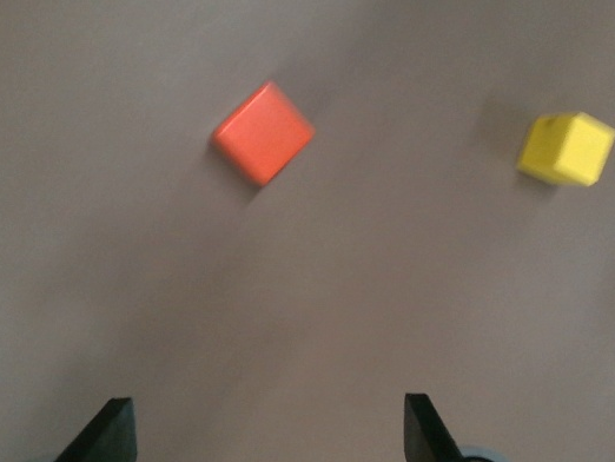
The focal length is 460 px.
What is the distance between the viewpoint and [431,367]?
44.4 cm

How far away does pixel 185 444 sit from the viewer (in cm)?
38.1

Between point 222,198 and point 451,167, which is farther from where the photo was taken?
point 451,167

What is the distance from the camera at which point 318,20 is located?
1.190 feet

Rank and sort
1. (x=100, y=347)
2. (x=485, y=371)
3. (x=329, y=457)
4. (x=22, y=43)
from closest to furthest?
(x=22, y=43) < (x=100, y=347) < (x=329, y=457) < (x=485, y=371)

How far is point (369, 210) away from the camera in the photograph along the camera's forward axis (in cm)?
40.0

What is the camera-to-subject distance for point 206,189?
1.168ft

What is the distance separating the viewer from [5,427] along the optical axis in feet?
1.104

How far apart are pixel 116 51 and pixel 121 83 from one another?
0.022 meters

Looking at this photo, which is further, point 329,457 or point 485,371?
point 485,371

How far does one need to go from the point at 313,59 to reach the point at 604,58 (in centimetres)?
30.3

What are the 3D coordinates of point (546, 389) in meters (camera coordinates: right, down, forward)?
(0.258, 0.171, 0.493)

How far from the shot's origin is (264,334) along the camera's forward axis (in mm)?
388

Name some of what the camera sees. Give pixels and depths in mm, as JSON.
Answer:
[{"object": "yellow cube", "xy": [564, 147], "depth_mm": 388}]

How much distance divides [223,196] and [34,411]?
21.8 cm

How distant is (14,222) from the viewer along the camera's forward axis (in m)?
0.319

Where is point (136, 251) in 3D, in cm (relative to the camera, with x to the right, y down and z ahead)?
(-13.1, 1.6, 34.7)

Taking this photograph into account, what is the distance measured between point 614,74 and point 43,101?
1.695ft
